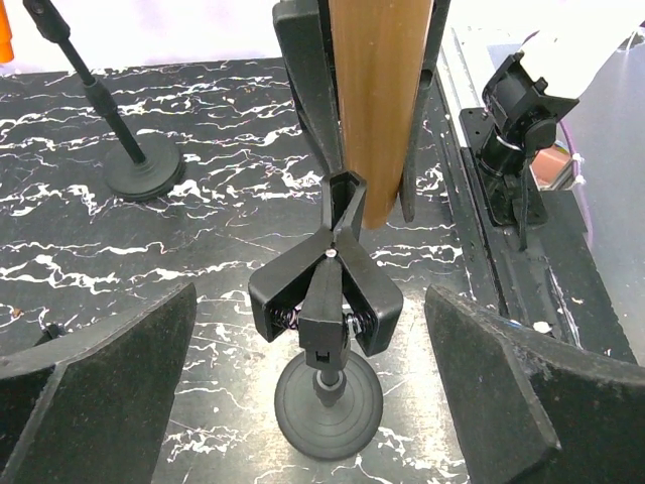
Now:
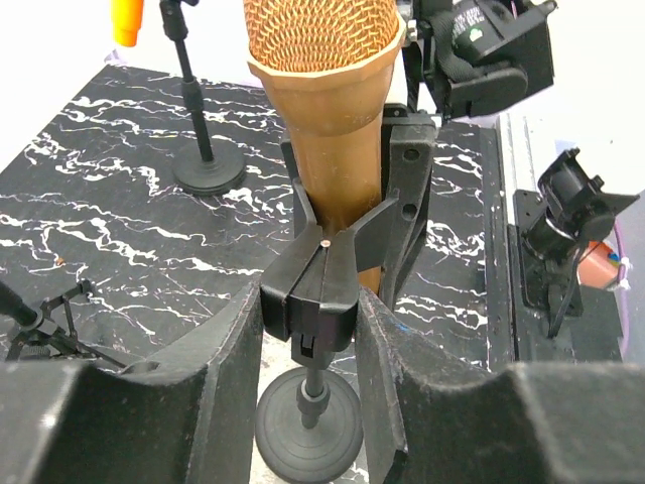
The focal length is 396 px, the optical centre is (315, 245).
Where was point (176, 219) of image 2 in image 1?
[127, 233]
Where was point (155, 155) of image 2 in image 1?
[82, 169]
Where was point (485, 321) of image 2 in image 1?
[460, 251]
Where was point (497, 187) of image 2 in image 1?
[441, 111]
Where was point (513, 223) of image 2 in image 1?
[465, 145]
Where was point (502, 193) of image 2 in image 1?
[448, 116]
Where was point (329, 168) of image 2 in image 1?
moved
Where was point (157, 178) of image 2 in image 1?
[92, 194]
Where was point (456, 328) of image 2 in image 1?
[434, 266]
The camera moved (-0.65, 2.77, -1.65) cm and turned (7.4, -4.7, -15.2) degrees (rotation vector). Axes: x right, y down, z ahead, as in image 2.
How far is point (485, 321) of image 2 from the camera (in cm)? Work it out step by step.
In image 1: (460, 251)
Lens distortion: small
Without the rotation = (460, 251) rotated by (-7.4, 4.7, 15.2) degrees = (487, 348)
Disparity in y = 348 − 321 = 27 px
Pixels from centre = 348 − 245 = 103 px
Depth = (focal length × move down − pixels from centre × move ahead) / disparity = (396 × 2.77 − 103 × (-1.65)) / 27 = (1096.92 − (-169.95)) / 27 = 1266.87 / 27 = 46.9 cm
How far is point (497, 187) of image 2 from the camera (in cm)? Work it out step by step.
In image 1: (441, 111)
Lens distortion: small
Without the rotation = (441, 111) rotated by (-7.4, 4.7, 15.2) degrees = (498, 204)
Disparity in y = 204 − 187 = 17 px
Pixels from centre = 204 − 245 = -41 px
Depth = (focal length × move down − pixels from centre × move ahead) / disparity = (396 × 2.77 − (-41) × (-1.65)) / 17 = (1096.92 − 67.65) / 17 = 1029.27 / 17 = 60.5 cm
